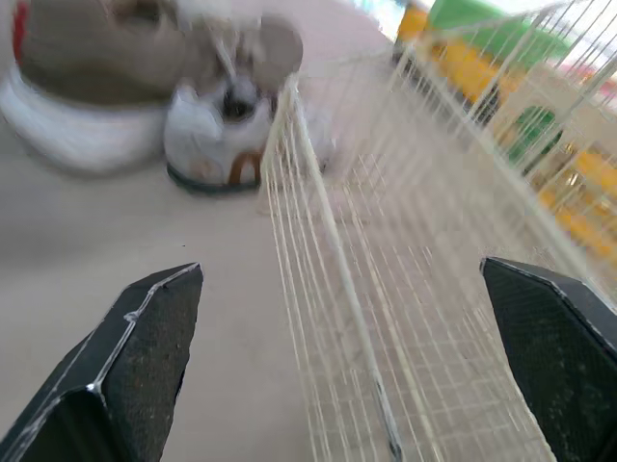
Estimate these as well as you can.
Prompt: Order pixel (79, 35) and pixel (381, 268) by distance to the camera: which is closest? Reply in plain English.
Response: Pixel (79, 35) is closer to the camera.

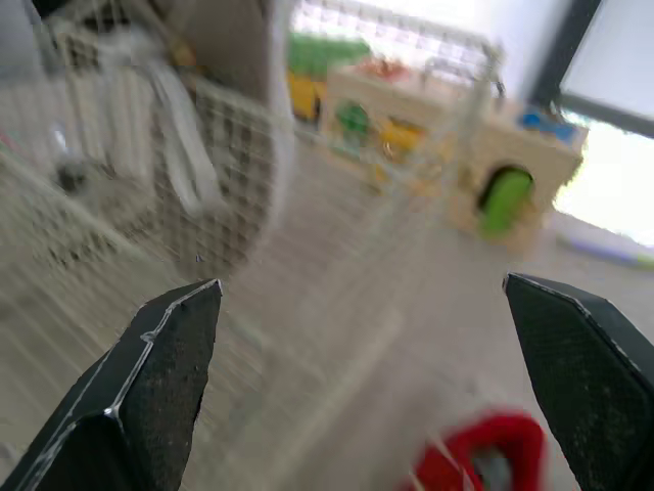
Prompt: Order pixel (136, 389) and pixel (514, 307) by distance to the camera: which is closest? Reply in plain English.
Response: Pixel (136, 389) is closer to the camera.

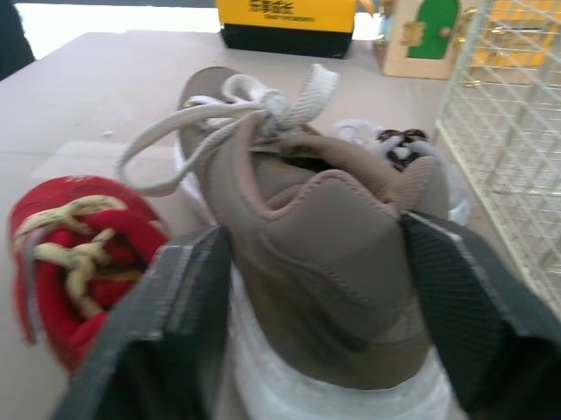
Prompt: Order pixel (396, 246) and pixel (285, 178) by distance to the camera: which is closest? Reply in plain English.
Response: Pixel (396, 246) is closer to the camera.

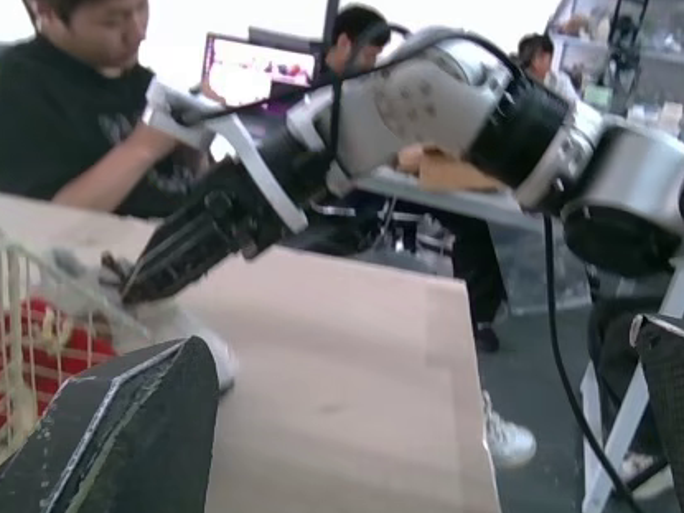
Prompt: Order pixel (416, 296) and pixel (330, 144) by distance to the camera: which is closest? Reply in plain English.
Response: Pixel (330, 144) is closer to the camera.

